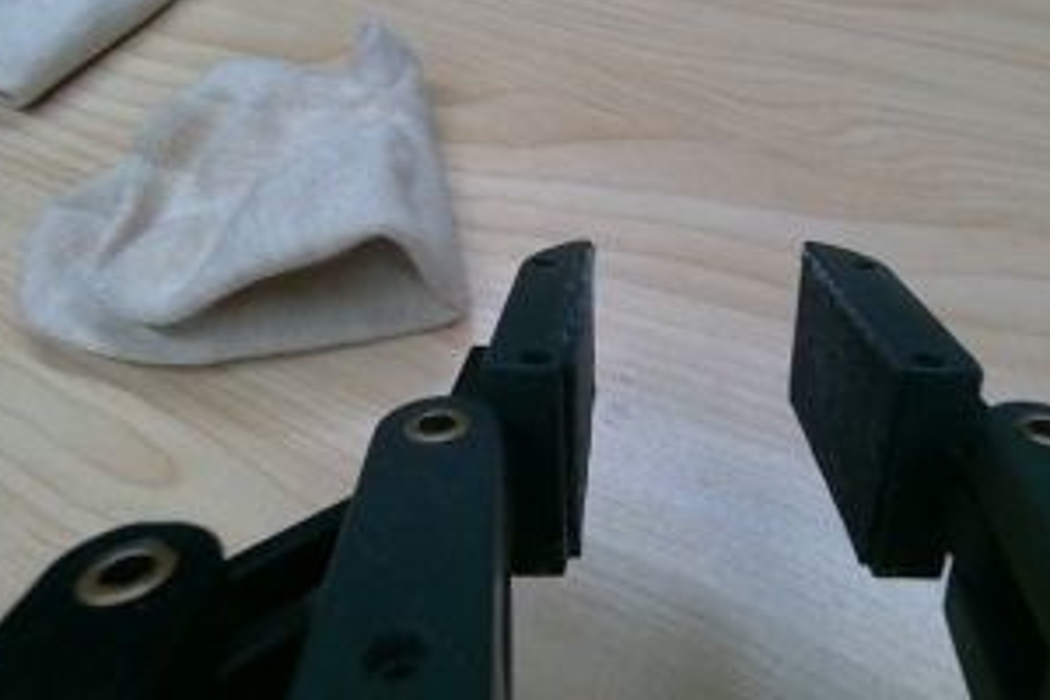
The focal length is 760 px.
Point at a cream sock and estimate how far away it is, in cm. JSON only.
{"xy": [260, 243], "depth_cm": 15.1}
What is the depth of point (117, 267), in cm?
16.4
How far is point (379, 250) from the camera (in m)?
0.168
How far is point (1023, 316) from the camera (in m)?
0.174
